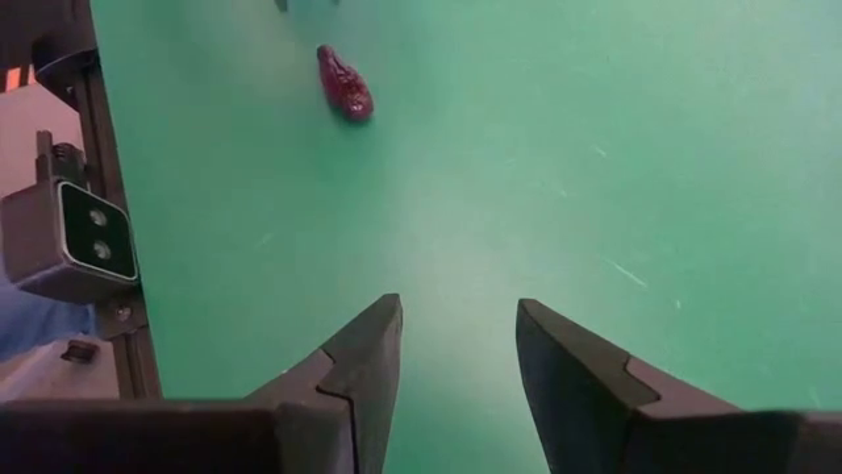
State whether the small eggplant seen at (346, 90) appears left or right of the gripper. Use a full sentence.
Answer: In this image, the small eggplant seen at (346, 90) sits on the gripper's left.
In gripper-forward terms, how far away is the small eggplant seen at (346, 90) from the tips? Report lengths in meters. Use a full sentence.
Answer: The gripper's remaining advance to be level with the small eggplant seen at (346, 90) is 0.164 meters.
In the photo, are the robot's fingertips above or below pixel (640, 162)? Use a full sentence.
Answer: In the photo, the robot's fingertips are below pixel (640, 162).
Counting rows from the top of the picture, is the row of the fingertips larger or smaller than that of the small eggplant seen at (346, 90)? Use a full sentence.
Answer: The row number is larger for the fingertips.
